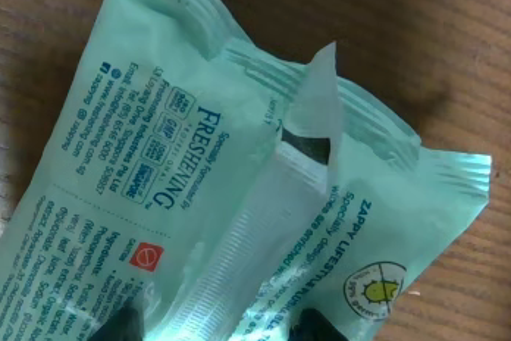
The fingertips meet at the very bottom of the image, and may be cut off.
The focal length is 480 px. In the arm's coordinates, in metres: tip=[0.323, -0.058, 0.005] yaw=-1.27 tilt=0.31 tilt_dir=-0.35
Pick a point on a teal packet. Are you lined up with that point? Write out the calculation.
Teal packet: at (223, 156)
Where the gripper would land: (207, 335)
Error right in the picture ≈ 0.003 m
Error up in the picture ≈ 0.037 m
Picture right, in the arm's axes = (cos(yaw), sin(yaw)) = (cos(-1.27), sin(-1.27)) = (0.296, -0.955)
Picture up, in the arm's axes = (-sin(yaw), cos(yaw)) = (0.955, 0.296)
Move = error right · picture right + error up · picture up = 0.003 · (0.296, -0.955) + 0.037 · (0.955, 0.296) = (0.036, 0.008) m
New position = tip + move = (0.323, -0.058) + (0.036, 0.008) = (0.359, -0.050) m
Distance to move = √(0.036² + 0.008²) = 0.037 m
Lined up (within 0.02 m)? 0.037 ≥ 0.02, so no
